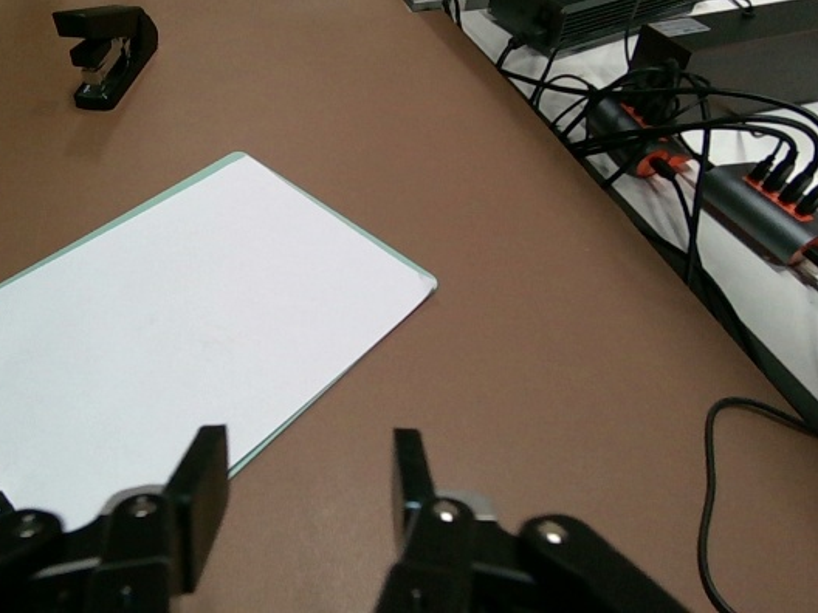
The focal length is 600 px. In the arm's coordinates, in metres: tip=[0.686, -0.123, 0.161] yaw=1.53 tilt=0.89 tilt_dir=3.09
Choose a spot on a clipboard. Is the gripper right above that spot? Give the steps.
Clipboard: at (222, 302)
Going straight down, the gripper lands at: (322, 611)
Offset right in the image ≈ -0.072 m
Offset up in the image ≈ 0.184 m
Image right, in the arm's axes = (cos(yaw), sin(yaw)) = (cos(1.53), sin(1.53)) = (0.041, 0.999)
Image up, in the arm's axes = (-sin(yaw), cos(yaw)) = (-0.999, 0.041)
Move = offset right * image right + offset up * image up = -0.072 * (0.041, 0.999) + 0.184 * (-0.999, 0.041) = (-0.187, -0.064) m
New position = tip + move = (0.686, -0.123) + (-0.187, -0.064) = (0.499, -0.187) m
Distance to move = sqrt((-0.187)^2 + (-0.064)^2) = 0.198 m
Lined up (within 0.02 m)? 0.198 >= 0.02, so no
